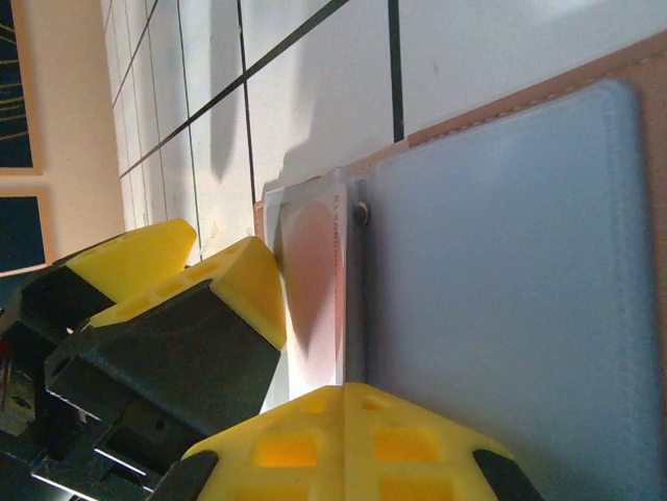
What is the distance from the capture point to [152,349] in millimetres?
110

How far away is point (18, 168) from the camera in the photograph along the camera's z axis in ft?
1.99

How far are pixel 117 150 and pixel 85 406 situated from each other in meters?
0.58

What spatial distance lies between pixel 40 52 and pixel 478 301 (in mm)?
768

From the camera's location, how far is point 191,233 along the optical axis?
0.23 meters

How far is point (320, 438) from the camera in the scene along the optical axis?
67 millimetres

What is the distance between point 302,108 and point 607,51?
3.91 inches

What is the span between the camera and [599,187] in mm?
61

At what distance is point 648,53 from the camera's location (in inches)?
2.28

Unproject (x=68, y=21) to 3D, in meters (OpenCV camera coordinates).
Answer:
(-0.404, -0.355, 0.621)

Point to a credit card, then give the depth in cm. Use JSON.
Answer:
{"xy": [313, 261], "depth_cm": 13.1}

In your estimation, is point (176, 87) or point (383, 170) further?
point (176, 87)

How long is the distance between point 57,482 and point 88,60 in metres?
0.70

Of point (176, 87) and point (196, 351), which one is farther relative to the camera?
point (176, 87)

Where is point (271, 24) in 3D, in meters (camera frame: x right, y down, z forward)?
(-0.024, -0.088, 0.157)

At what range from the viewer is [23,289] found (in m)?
0.19

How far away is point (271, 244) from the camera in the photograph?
0.528ft

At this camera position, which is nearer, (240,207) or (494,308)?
(494,308)
